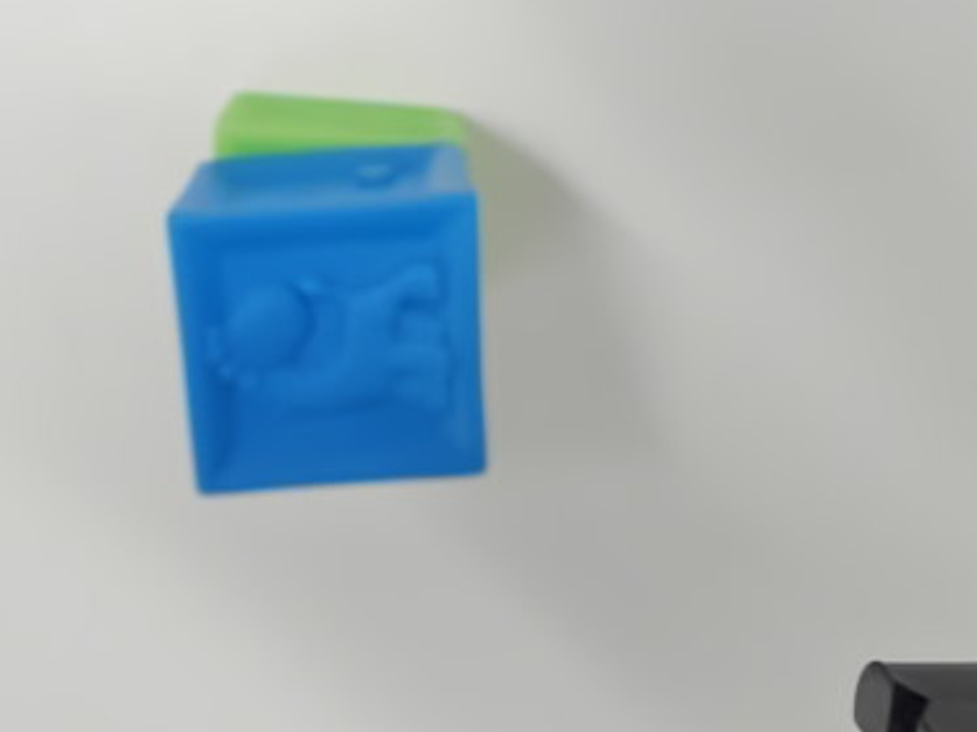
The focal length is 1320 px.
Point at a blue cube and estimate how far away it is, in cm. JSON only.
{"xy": [325, 270], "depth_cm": 23.1}
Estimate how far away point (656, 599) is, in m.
0.361
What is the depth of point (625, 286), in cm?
33.6
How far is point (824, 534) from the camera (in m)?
0.355
